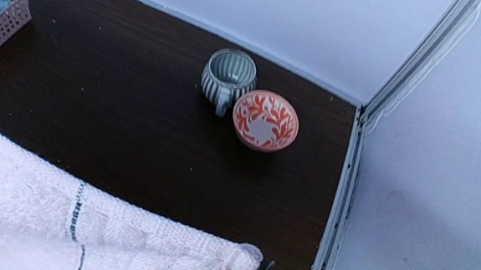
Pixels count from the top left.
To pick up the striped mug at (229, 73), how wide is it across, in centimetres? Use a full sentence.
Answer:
Measured across, the striped mug at (229, 73) comes to 10.9 centimetres.
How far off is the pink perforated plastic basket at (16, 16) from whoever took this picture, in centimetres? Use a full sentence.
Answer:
The estimated depth of the pink perforated plastic basket at (16, 16) from the camera is 47.6 centimetres.
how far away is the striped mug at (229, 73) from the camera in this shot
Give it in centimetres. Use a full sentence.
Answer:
The camera sees the striped mug at (229, 73) at a depth of 51.4 centimetres.
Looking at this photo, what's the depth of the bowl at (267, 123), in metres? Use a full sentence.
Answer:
The range from the camera to the bowl at (267, 123) is 0.515 metres.
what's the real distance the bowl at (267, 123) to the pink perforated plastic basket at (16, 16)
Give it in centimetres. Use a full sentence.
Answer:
As the crow flies, the bowl at (267, 123) to the pink perforated plastic basket at (16, 16) is 63.1 centimetres.
